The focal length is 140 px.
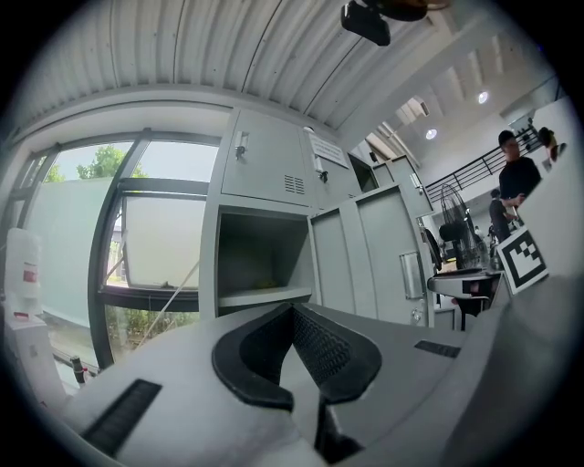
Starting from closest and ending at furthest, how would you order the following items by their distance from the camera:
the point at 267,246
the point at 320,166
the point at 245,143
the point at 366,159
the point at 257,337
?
the point at 257,337 < the point at 245,143 < the point at 320,166 < the point at 267,246 < the point at 366,159

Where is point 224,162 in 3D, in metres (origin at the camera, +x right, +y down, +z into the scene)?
(-0.188, -0.197, 0.332)

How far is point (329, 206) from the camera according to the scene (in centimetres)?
46.7

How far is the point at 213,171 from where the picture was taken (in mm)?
312

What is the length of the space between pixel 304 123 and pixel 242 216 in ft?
5.00

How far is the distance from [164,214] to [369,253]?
136.5 centimetres

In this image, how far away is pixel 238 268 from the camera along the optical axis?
2.093 ft

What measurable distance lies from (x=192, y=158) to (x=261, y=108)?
835mm

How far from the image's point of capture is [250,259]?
67.6 cm

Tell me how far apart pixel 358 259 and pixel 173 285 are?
130.5cm

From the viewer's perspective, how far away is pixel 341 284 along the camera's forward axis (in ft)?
1.04

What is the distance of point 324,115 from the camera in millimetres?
1351

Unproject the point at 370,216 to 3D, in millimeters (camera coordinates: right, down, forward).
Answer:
(180, -41, 295)

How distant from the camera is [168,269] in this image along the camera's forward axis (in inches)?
34.22

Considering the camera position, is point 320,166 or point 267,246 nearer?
point 320,166

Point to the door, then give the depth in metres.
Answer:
[374,256], 0.276 metres

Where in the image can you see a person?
(516,174)

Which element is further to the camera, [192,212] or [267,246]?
[192,212]

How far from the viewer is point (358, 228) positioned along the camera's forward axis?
30.1cm
